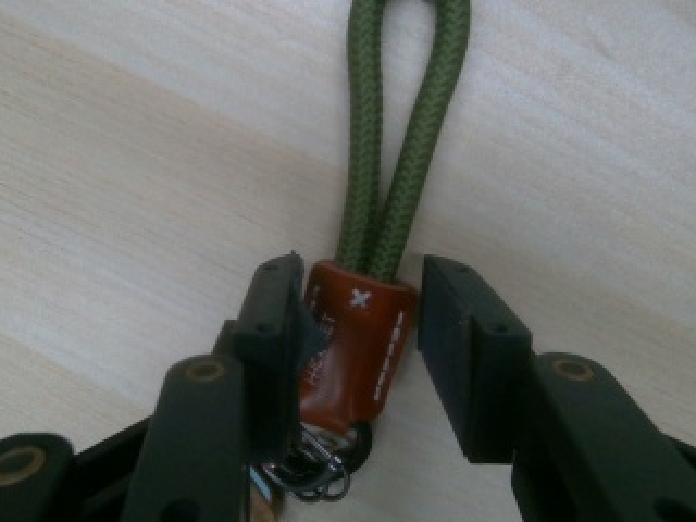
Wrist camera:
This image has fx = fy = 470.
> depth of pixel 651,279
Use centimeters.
About 10.9 centimeters.
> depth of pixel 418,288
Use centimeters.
About 10.7 centimeters.
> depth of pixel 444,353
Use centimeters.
About 8.2 centimeters.
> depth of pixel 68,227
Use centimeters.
About 11.9 centimeters.
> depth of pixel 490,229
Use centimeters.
About 11.0 centimeters.
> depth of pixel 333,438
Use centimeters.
About 11.2 centimeters.
